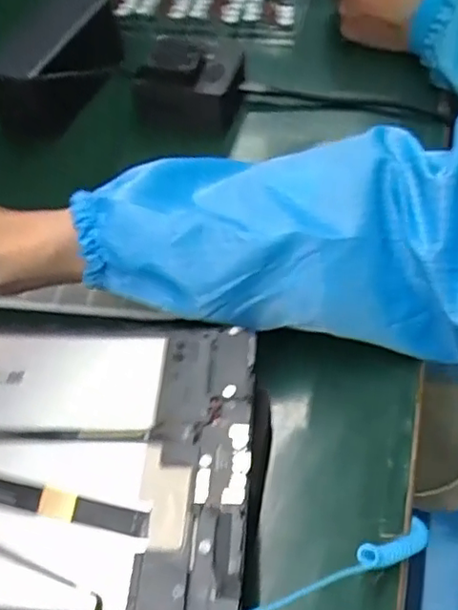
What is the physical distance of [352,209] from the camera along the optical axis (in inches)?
12.14

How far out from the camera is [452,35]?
0.48 m

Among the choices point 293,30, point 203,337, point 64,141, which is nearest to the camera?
point 203,337

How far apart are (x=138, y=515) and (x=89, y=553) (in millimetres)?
24

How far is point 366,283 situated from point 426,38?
28.8 cm

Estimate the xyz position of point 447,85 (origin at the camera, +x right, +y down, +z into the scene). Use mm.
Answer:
(175, -174, 488)

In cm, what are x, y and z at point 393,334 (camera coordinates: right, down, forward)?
(9.2, 1.7, 33.2)

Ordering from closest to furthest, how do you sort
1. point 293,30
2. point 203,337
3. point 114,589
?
point 114,589, point 203,337, point 293,30

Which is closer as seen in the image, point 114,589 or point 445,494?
point 114,589

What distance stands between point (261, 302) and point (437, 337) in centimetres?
10.4

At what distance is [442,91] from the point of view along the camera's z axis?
0.49m

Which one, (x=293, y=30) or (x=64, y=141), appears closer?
(x=64, y=141)

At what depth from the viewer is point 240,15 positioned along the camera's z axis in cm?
58.3

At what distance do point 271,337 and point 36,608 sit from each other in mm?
183

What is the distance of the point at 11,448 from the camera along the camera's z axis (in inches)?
10.81

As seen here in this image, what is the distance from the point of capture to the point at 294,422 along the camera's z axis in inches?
13.00

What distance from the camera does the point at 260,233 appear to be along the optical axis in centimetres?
30.5

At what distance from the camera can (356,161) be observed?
12.66 inches

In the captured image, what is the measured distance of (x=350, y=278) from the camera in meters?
0.31

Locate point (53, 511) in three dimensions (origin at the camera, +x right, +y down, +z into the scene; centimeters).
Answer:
(-7.4, 8.8, 25.4)

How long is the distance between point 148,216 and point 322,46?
12.79 inches

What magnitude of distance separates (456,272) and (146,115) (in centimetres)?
29.5

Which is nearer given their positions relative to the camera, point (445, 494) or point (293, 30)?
point (293, 30)
